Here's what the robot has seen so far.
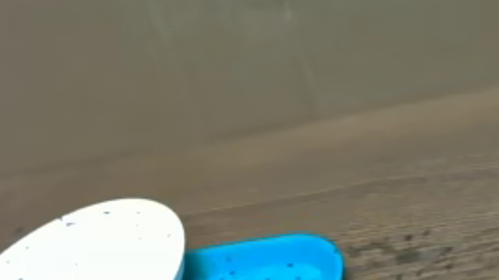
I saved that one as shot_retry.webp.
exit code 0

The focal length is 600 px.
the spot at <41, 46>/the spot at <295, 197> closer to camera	The spot at <295, 197>
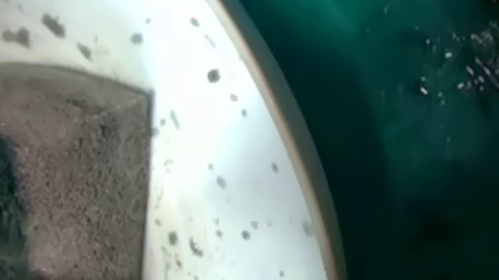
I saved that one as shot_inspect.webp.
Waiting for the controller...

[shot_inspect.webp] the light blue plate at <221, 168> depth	0.105 m
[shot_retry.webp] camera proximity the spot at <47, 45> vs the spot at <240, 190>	The spot at <240, 190>
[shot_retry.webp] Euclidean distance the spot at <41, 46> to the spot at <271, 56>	0.265 m
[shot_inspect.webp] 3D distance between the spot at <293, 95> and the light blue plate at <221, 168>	0.019 m
